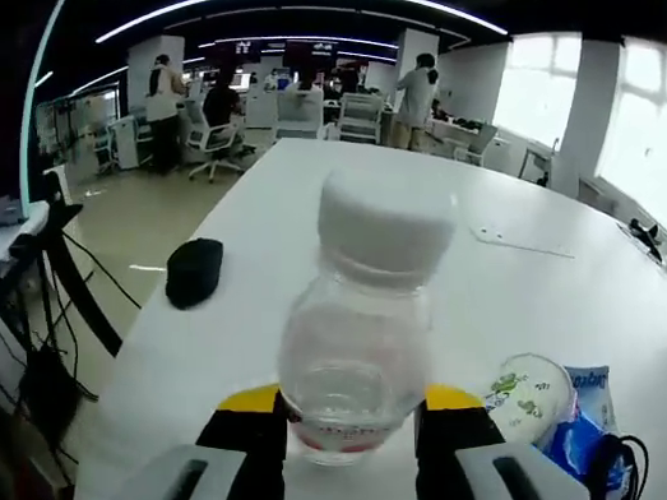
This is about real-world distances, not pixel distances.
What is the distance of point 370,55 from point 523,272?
21.082 ft

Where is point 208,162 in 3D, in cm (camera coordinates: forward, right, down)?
(254.0, -133.4, -94.0)

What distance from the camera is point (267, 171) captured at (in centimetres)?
58.0

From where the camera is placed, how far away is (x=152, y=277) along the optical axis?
134.2 cm

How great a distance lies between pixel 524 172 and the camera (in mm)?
2667

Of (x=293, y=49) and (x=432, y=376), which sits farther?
(x=293, y=49)

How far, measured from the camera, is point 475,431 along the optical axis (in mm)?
59

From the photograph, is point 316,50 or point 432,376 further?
point 316,50

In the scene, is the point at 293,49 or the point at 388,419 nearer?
the point at 388,419

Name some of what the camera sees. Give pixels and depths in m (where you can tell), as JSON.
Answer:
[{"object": "small white tub", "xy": [528, 398], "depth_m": 0.120}, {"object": "blue packets", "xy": [583, 413]}, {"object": "white table", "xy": [318, 207]}, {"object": "clear plastic bottle", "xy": [356, 334]}]

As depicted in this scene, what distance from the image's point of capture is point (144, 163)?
2.781m

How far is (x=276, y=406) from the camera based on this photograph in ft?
0.286

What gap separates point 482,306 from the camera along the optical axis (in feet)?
0.910

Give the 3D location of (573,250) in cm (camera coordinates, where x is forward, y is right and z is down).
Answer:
(44.2, 55.8, -1.1)

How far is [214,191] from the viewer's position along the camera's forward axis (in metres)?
2.296

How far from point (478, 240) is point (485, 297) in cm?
15.3

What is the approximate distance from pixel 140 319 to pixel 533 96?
4.639 metres

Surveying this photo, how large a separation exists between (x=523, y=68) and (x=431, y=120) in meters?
2.303
